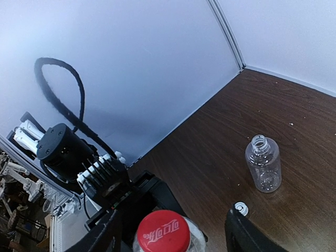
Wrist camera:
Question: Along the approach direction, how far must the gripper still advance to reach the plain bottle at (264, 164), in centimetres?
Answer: 17.2 cm more.

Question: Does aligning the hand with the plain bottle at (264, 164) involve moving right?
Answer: Yes

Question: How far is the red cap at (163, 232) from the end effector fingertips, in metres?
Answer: Estimated at 0.013 m.

